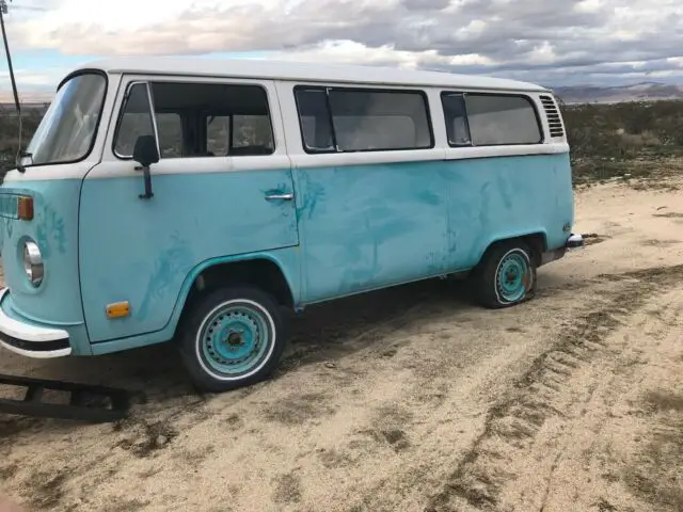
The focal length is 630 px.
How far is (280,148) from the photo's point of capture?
4.50 metres

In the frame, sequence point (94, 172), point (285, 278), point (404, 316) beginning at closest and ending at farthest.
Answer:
point (94, 172) < point (285, 278) < point (404, 316)

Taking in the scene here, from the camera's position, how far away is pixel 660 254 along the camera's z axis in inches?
336

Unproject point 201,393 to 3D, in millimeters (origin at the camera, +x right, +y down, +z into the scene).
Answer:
(-993, 970, 4480)

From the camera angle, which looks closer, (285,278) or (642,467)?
(642,467)

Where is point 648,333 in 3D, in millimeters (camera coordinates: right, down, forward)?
(2652, 669, 5477)

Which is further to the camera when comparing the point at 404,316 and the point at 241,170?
the point at 404,316

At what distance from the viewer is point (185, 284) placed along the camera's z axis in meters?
4.18

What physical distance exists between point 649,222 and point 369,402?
8.32 m

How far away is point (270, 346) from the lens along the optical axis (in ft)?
15.3

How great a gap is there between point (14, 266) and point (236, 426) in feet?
6.18

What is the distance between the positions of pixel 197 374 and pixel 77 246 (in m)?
1.21

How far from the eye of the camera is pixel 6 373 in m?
5.03

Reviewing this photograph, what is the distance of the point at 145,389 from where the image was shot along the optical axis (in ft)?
15.2

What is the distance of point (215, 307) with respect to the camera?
14.3 feet

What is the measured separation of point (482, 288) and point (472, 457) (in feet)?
9.45

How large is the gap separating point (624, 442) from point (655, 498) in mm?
534

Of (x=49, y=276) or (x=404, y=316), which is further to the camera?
(x=404, y=316)

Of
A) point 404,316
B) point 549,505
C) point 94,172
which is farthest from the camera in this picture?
point 404,316

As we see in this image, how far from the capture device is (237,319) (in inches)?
178

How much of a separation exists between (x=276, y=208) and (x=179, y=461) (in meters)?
1.81

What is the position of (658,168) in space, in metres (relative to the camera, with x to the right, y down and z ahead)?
(8.69, -2.41, 17.34)

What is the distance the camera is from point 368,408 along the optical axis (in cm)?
417
